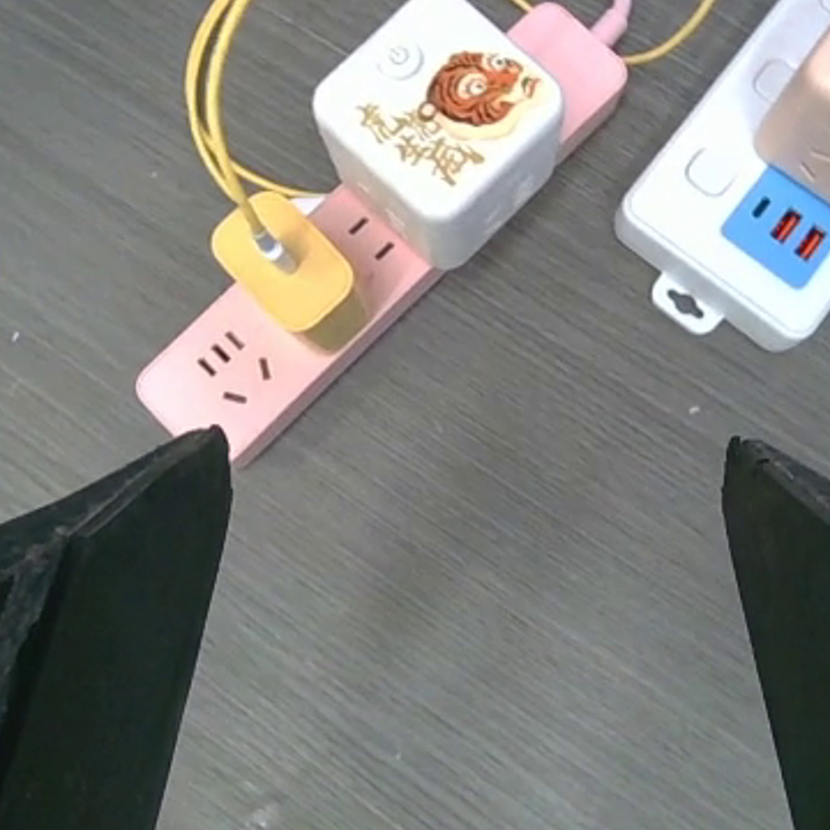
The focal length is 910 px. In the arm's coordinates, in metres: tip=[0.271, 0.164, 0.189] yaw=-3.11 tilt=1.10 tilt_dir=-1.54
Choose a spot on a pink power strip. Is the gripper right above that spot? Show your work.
Pink power strip: at (238, 374)
Where the gripper would land: (487, 512)
Gap right in the picture ≈ -0.083 m
Gap up in the picture ≈ 0.043 m
Picture right, in the arm's axes = (cos(yaw), sin(yaw)) = (cos(-3.11), sin(-3.11)) = (-1.000, -0.032)
Picture up, in the arm's axes = (-sin(yaw), cos(yaw)) = (0.032, -1.000)
Move = gap right × picture right + gap up × picture up = -0.083 × (-1.000, -0.032) + 0.043 × (0.032, -1.000) = (0.084, -0.040) m
New position = tip + move = (0.271, 0.164) + (0.084, -0.040) = (0.355, 0.124) m
Length of the move = √(0.084² + (-0.040)²) = 0.093 m
Lined up (within 0.02 m)? 0.093 ≥ 0.02, so no
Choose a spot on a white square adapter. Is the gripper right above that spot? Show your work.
White square adapter: at (436, 118)
Where the gripper would land: (487, 512)
Gap right in the picture ≈ -0.014 m
Gap up in the picture ≈ 0.103 m
Picture right, in the arm's axes = (cos(yaw), sin(yaw)) = (cos(-3.11), sin(-3.11)) = (-1.000, -0.032)
Picture up, in the arm's axes = (-sin(yaw), cos(yaw)) = (0.032, -1.000)
Move = gap right × picture right + gap up × picture up = -0.014 × (-1.000, -0.032) + 0.103 × (0.032, -1.000) = (0.017, -0.103) m
New position = tip + move = (0.271, 0.164) + (0.017, -0.103) = (0.288, 0.061) m
Length of the move = √(0.017² + (-0.103)²) = 0.104 m
Lined up (within 0.02 m)? 0.104 ≥ 0.02, so no
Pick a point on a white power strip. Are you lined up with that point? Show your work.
White power strip: at (674, 217)
Where the gripper would land: (487, 512)
Gap right in the picture ≈ 0.063 m
Gap up in the picture ≈ 0.096 m
Picture right, in the arm's axes = (cos(yaw), sin(yaw)) = (cos(-3.11), sin(-3.11)) = (-1.000, -0.032)
Picture up, in the arm's axes = (-sin(yaw), cos(yaw)) = (0.032, -1.000)
Move = gap right × picture right + gap up × picture up = 0.063 × (-1.000, -0.032) + 0.096 × (0.032, -1.000) = (-0.060, -0.098) m
New position = tip + move = (0.271, 0.164) + (-0.060, -0.098) = (0.211, 0.066) m
Length of the move = √((-0.060)² + (-0.098)²) = 0.115 m
Lined up (within 0.02 m)? 0.115 ≥ 0.02, so no
